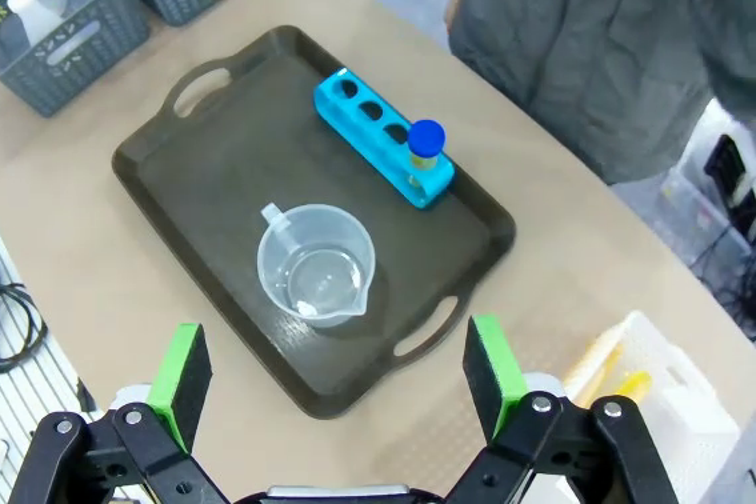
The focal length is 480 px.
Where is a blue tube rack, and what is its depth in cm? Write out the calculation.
Pixel: (363, 118)
Opposite edges: (325, 80), (441, 191)
Apparent span = √((441 − 325)² + (191 − 80)²) = 161 px
Real span ≈ 17.2 cm
Distance = focal length × real span / apparent span = 480 × 17.2 / 161 = 51.3 cm
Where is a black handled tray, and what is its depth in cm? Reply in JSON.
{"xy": [254, 147], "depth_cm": 55.6}
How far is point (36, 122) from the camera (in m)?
0.599
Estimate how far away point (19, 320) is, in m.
0.626
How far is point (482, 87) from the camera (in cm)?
57.5
